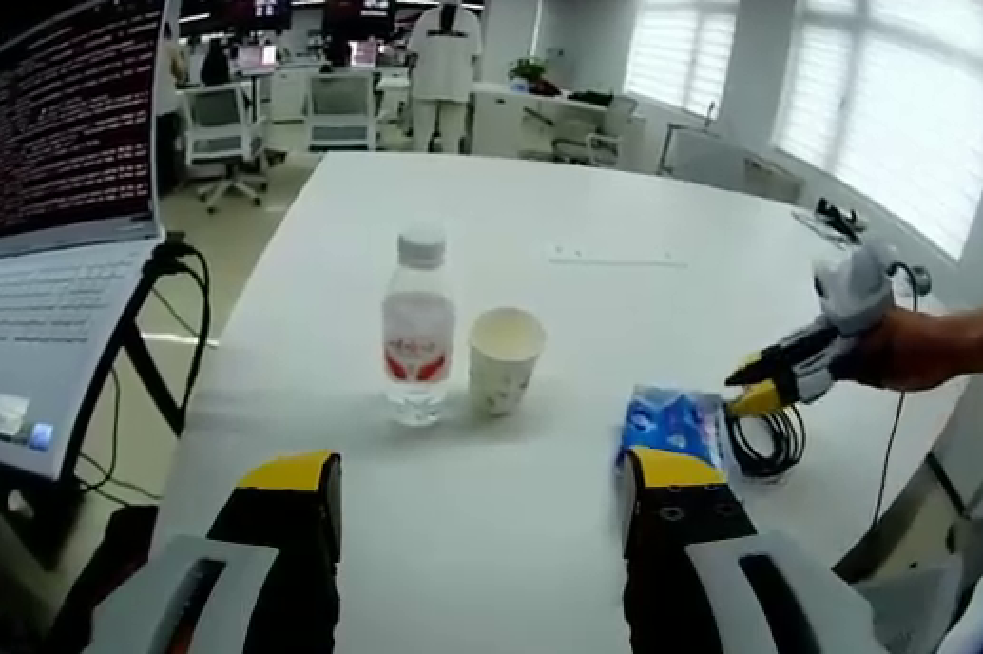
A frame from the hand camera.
(1) After rotating the image 180 degrees, is the blue plastic packet near (681, 423) on the left or right of the paper cup?
A: left
B: right
Solution: A
(2) Turned a quarter turn clockwise, would the paper cup sit above the blue plastic packet near (681, 423) in the picture?
A: yes
B: no
Solution: A
(3) Which of the bottle near (419, 310) or the blue plastic packet near (681, 423) sits with a smaller gap to the image's upper border?
A: the blue plastic packet
B: the bottle
Solution: B
